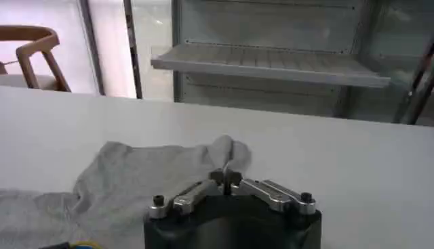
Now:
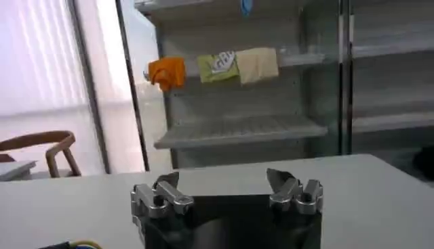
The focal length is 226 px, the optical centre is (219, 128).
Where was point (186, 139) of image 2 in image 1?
[194, 61]
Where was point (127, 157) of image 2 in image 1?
[123, 74]
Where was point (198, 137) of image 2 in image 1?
[210, 61]
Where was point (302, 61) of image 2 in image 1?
out of view
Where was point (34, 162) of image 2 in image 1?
out of view
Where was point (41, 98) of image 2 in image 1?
out of view
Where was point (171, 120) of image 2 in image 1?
[179, 33]
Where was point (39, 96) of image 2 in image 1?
out of view
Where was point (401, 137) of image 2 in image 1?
out of view
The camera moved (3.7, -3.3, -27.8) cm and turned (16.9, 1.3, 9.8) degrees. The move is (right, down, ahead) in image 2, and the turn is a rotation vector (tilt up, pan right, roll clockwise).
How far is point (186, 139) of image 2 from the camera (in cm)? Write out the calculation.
Match in image 1: (194, 61)
Lens distortion: small
With the camera's turn undone = (194, 61) rotated by (-16.9, -1.3, -9.8) degrees = (185, 135)
Shift in y = 135 - 139 = -4 px, too small to triangulate
Depth by eye ≈ 121.8 cm
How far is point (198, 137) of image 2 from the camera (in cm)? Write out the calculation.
Match in image 1: (210, 61)
Lens distortion: small
With the camera's turn undone = (210, 61) rotated by (-16.9, -1.3, -9.8) degrees = (200, 132)
Shift in y = 132 - 137 = -5 px, too small to triangulate
Depth by eye ≈ 120.5 cm
